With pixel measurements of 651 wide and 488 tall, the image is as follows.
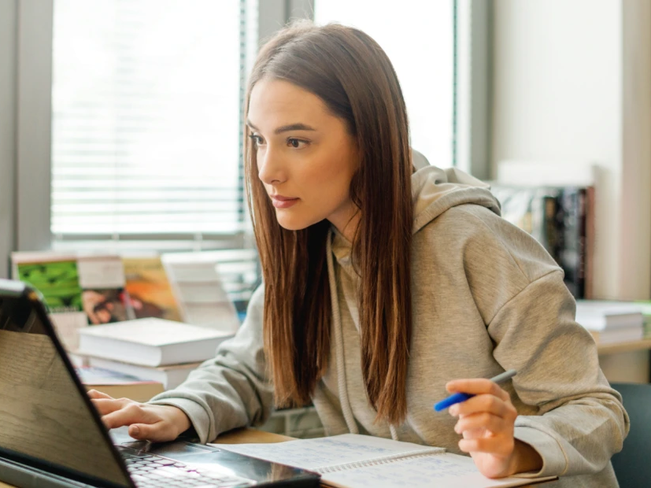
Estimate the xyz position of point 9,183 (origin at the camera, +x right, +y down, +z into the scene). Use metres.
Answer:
(-0.63, -0.12, 1.85)

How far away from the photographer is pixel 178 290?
1994 millimetres

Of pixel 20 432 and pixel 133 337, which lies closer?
pixel 20 432

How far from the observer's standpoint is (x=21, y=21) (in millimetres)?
1839

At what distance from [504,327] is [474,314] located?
0.16 ft

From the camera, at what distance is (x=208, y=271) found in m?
2.07

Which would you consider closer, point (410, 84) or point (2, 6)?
point (2, 6)

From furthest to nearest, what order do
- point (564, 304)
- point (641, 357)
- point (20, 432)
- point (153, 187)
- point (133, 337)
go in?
point (641, 357) → point (153, 187) → point (133, 337) → point (564, 304) → point (20, 432)

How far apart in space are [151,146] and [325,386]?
0.87 m

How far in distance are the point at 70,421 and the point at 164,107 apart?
1.33 meters

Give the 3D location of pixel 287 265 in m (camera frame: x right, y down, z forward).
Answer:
(-0.06, 0.03, 1.41)

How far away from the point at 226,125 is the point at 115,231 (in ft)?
1.25

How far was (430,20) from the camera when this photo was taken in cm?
261

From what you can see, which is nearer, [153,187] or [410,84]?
[153,187]

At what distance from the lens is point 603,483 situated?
125cm

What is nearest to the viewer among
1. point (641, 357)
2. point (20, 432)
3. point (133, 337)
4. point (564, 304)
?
point (20, 432)

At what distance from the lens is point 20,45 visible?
184 centimetres

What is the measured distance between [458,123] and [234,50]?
0.77m

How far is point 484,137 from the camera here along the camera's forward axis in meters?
2.73

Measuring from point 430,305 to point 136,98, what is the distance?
102cm

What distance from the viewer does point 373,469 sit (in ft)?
3.38

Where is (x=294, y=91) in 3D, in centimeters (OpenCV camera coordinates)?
(-4, -20, 126)

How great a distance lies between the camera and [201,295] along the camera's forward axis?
2007mm
